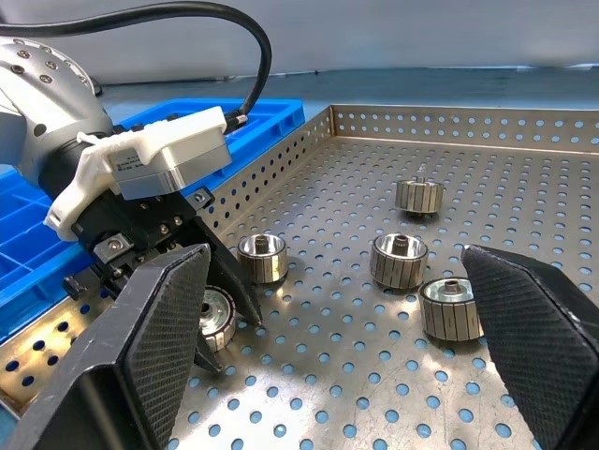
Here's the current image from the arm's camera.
farther from camera (the point at (264, 219) vs the point at (426, 418)):
the point at (264, 219)
Euclidean distance the point at (296, 161) to the point at (595, 286):
27.8 cm
camera-to-point at (203, 175) distance:
15.5 cm
distance from camera to the point at (595, 286):
20.9 cm
the point at (296, 161) distance to camera:
40.0 cm
depth at the point at (462, 207):
28.9 cm
the point at (211, 186) depth estimate:
31.3 cm
